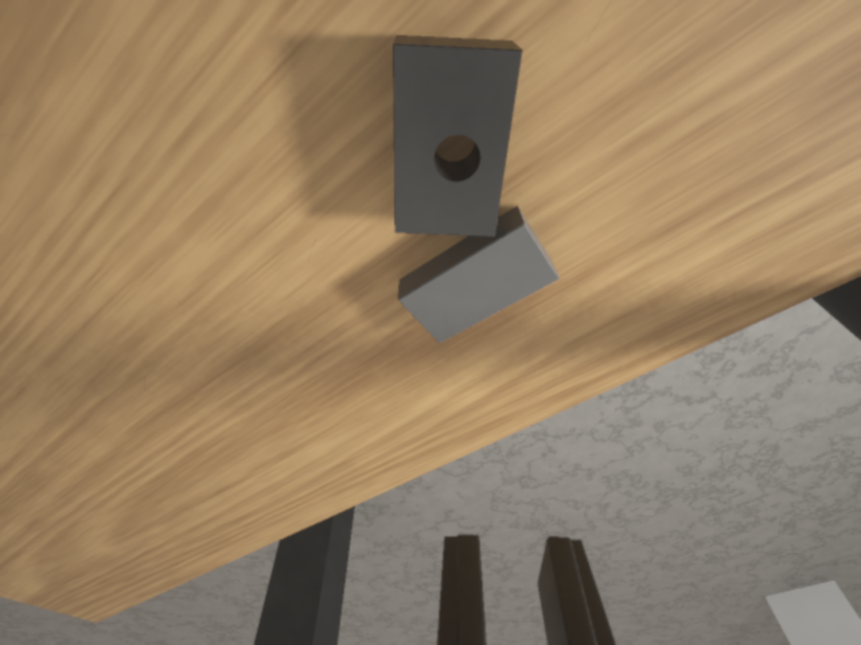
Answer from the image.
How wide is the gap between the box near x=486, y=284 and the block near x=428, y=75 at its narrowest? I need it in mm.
Approx. 5 millimetres.

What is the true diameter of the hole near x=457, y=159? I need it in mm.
Approx. 22 millimetres.

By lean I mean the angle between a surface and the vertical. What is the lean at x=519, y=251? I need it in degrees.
Approx. 90°.

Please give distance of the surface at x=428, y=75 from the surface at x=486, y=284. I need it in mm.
Approx. 112 millimetres.

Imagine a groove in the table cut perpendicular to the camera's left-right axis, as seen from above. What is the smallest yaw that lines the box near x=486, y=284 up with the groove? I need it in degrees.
Approx. 55°.

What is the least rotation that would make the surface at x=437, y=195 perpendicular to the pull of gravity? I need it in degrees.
Approx. 0°.

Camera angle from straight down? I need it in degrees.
Approx. 39°.

